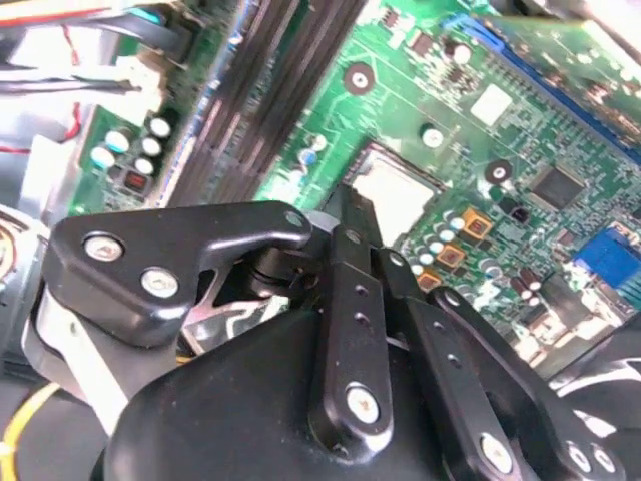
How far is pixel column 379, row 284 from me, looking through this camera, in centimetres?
~10.0 centimetres

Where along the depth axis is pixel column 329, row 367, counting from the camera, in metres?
~0.069 metres

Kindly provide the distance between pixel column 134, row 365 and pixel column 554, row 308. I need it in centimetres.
~19.7 centimetres

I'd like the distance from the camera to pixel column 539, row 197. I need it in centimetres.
~17.9 centimetres

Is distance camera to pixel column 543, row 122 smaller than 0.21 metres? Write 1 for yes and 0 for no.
1

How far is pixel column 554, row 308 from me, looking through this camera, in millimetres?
~196 millimetres

